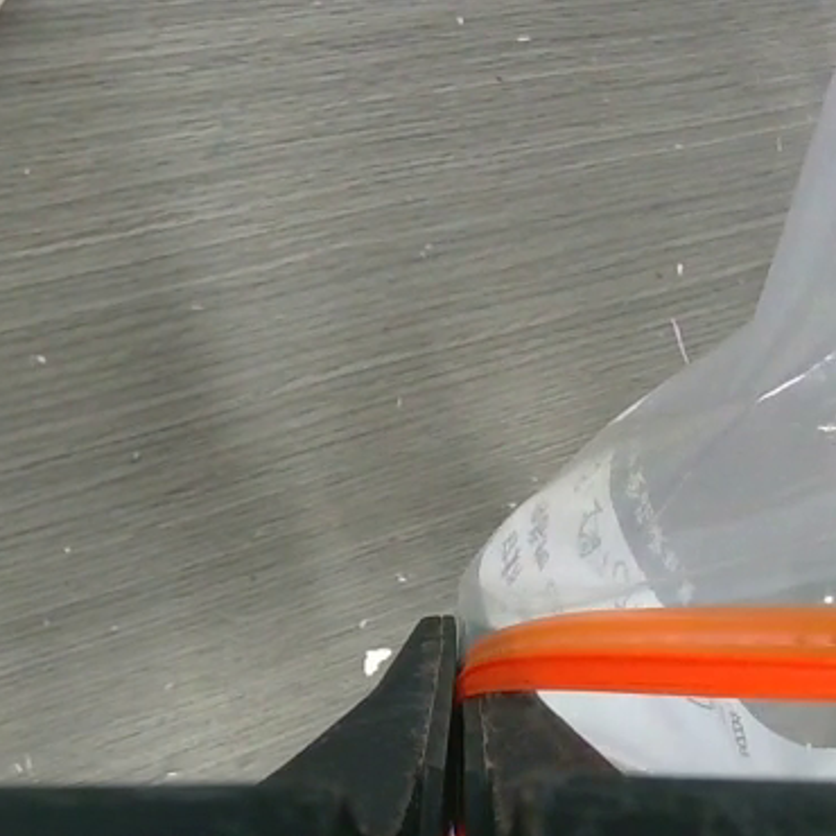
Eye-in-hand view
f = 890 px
Is the zipper @ (828, 656) left or right of the gripper, and by how much? Measure in centimetres. Right 4.7 cm.
The zipper @ (828, 656) is how far from the camera? Measure in centimetres. 10.8 cm.
